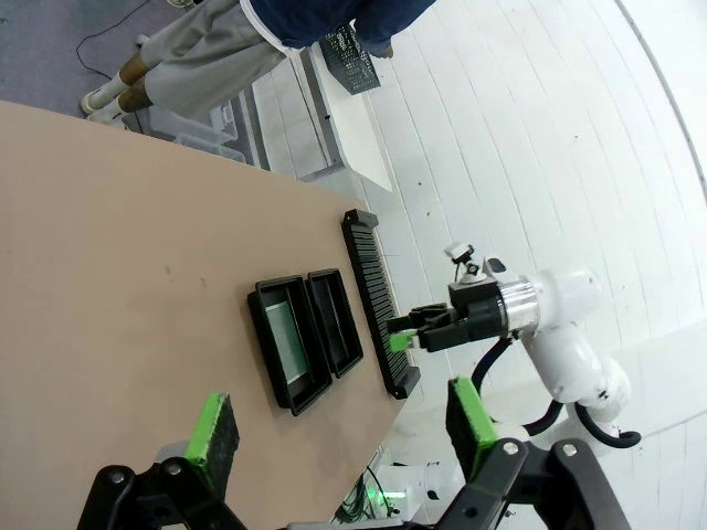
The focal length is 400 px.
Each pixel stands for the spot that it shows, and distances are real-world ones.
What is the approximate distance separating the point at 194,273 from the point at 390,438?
203.0cm

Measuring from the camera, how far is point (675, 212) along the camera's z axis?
5.055 ft

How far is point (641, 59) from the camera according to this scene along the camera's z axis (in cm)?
155.8

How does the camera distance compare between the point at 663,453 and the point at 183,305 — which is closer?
the point at 183,305

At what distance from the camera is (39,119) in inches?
10.94

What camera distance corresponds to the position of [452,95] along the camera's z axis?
195.7 centimetres

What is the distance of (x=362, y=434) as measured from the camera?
2.460 ft

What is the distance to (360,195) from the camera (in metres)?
2.189

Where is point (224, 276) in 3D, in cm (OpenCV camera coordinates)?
(-16.4, 0.9, 50.5)

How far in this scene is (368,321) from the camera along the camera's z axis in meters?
0.951

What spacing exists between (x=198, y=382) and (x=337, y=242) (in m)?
0.560

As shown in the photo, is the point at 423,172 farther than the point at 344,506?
Yes

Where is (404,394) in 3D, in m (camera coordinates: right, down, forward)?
(0.129, 0.300, 0.926)

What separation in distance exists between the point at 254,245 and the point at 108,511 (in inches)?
21.12

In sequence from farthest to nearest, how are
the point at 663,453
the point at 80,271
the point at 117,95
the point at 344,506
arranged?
the point at 663,453, the point at 117,95, the point at 344,506, the point at 80,271

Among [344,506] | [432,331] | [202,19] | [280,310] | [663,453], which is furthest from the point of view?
[663,453]

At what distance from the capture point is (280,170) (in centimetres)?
243.4

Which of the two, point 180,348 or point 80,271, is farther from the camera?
point 180,348

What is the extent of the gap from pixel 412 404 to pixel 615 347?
1147mm

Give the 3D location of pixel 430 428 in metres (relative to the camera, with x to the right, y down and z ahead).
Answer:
(0.446, 0.896, 2.103)

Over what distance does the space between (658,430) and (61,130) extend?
2538mm

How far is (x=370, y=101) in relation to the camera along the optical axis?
2.128m

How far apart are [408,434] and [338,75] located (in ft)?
6.170
